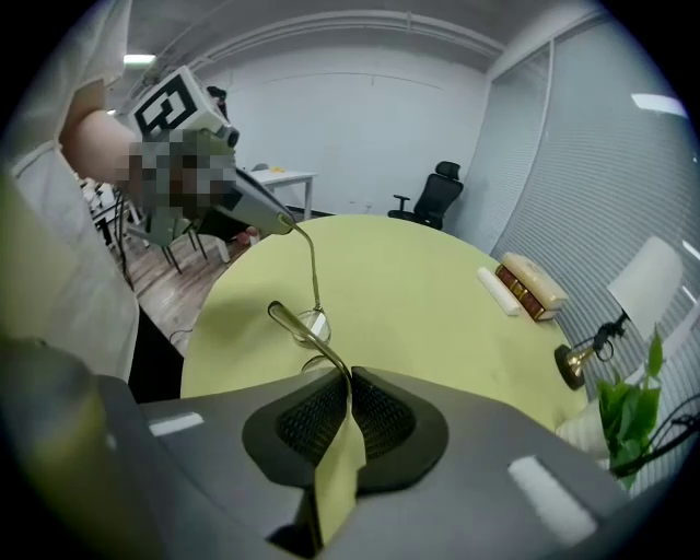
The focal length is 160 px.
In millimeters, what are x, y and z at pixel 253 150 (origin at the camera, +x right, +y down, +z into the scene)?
(-1649, -2252, 2101)

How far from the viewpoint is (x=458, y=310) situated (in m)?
0.307

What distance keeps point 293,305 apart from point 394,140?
242.7cm

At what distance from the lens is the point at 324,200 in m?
2.435

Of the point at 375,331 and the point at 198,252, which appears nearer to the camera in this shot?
the point at 375,331

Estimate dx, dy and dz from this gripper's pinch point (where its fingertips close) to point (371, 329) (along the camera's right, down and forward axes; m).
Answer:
(0.038, 0.017, 0.135)

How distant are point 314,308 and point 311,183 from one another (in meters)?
1.571

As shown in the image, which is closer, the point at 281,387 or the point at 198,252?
the point at 281,387

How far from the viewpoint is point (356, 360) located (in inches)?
7.89

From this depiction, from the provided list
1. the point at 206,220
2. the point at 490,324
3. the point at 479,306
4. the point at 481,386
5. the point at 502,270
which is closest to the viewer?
the point at 206,220

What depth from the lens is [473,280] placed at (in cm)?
41.5

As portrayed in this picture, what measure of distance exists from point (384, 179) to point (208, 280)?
240.3 cm

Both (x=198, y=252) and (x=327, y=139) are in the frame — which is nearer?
(x=198, y=252)

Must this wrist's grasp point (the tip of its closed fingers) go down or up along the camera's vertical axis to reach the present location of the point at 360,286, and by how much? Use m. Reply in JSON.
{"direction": "up", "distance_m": 0.047}

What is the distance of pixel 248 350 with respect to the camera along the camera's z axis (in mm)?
183

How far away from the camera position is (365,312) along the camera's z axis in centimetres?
26.6

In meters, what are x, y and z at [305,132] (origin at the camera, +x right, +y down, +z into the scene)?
(-0.645, -2.165, 1.842)

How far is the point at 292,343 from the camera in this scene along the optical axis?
0.669 ft

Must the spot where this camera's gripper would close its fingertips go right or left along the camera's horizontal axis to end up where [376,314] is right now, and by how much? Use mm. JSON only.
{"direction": "right", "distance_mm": 50}

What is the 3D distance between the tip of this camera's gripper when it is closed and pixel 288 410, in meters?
0.058

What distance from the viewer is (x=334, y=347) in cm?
21.0

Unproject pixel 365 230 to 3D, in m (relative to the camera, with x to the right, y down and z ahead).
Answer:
(0.052, -0.179, 0.540)

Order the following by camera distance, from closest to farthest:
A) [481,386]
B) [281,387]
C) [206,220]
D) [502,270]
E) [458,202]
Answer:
[281,387] < [206,220] < [481,386] < [502,270] < [458,202]

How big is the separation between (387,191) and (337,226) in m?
2.018

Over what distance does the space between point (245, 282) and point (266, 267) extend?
0.185 feet

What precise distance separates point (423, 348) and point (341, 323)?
0.430 feet

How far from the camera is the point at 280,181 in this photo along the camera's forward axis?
41.21 inches
